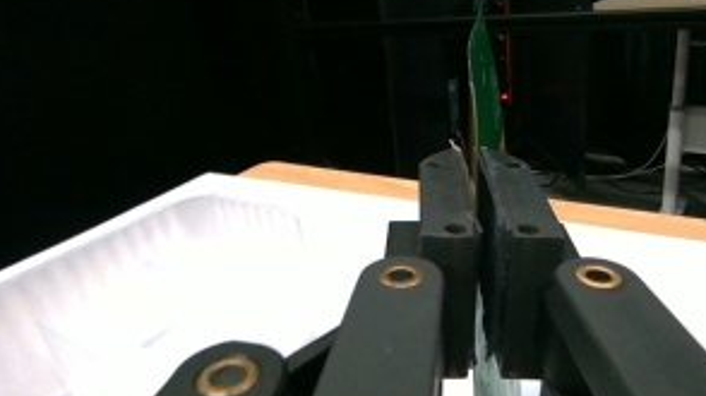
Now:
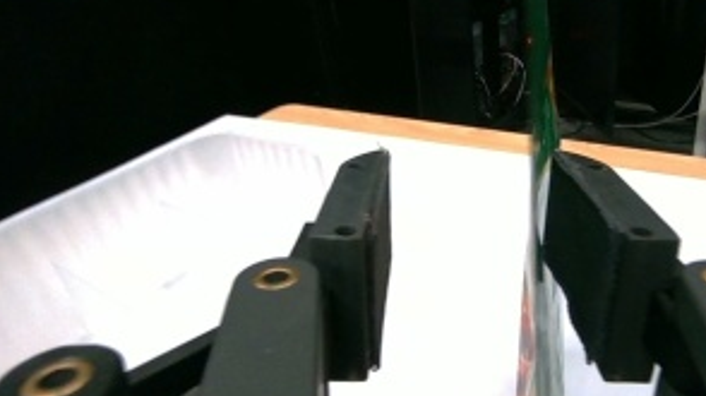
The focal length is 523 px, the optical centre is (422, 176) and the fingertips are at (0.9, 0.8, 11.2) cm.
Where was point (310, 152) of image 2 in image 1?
[291, 213]
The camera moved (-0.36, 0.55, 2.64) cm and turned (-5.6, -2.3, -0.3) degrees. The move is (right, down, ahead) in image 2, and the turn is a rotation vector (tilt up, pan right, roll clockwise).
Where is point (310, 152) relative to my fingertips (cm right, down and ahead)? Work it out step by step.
In image 1: (291, 213)
Lens distortion: small
With the camera's turn undone = (291, 213) rotated by (5.6, 2.3, 0.3) degrees = (313, 161)
Shift in y = 161 - 152 = 9 px, too small to triangulate
Estimated depth ≈ 34.9 cm
Right of the camera = (x - centre x) · depth / focal length = (310 - 422) · 34.9 / 523 = -7.5 cm
Down from the camera = (y - centre y) · depth / focal length = (152 - 176) · 34.9 / 523 = -1.6 cm
Offset = (right, down, depth) - fingertips = (-7.5, -1.6, 34.9) - (0.9, 0.8, 11.2) = (-8.4, -2.4, 23.7) cm
Would the fingertips close on that exact spot? no
